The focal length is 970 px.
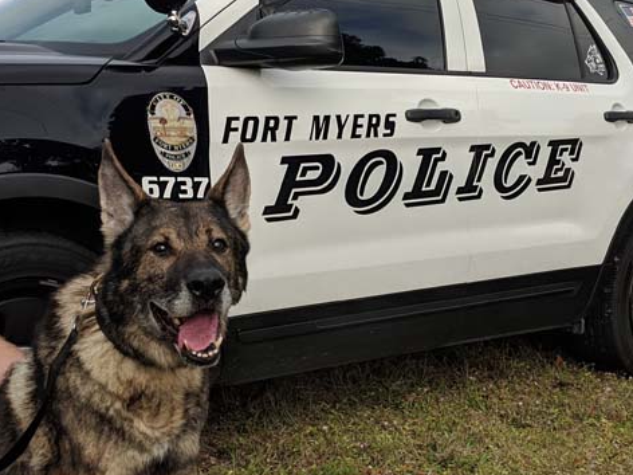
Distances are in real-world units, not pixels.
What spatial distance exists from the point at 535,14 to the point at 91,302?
9.54ft

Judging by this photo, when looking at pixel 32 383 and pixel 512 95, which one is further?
pixel 512 95

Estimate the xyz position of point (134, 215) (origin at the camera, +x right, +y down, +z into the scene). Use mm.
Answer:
(-482, -59, 2602)

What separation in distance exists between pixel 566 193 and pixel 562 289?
471 mm

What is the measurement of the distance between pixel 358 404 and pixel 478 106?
4.99ft

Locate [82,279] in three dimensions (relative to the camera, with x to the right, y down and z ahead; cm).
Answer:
(-66, 12, 276)

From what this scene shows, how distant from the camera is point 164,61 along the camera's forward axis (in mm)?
3294

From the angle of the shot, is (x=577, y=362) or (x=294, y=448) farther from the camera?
(x=577, y=362)

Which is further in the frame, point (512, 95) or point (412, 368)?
point (412, 368)

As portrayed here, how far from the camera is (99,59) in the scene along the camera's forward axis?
323 centimetres

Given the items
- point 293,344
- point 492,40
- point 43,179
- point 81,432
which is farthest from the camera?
point 492,40

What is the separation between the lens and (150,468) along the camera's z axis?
257 centimetres

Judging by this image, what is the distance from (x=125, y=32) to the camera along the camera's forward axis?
3443 mm

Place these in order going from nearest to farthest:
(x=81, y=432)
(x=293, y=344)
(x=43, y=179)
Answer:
(x=81, y=432), (x=43, y=179), (x=293, y=344)

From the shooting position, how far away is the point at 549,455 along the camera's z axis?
4.05m

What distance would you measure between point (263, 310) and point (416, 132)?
976 millimetres

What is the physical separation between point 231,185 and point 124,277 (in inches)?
15.6

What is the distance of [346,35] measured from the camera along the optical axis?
12.6 feet

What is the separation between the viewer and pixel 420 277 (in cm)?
401

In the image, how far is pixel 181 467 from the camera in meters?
2.65

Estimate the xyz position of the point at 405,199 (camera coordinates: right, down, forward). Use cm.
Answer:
(36, -15, 391)

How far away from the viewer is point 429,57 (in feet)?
13.4

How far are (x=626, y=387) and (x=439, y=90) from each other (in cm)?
202
